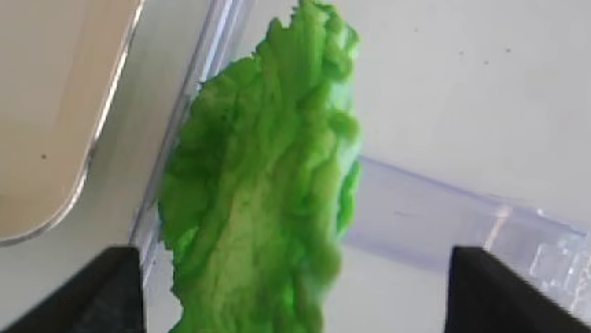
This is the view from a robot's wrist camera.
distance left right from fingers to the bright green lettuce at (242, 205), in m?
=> Left: 0.014 metres
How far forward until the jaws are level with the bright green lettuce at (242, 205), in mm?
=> 58 millimetres
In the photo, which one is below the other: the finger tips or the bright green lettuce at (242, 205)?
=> The finger tips
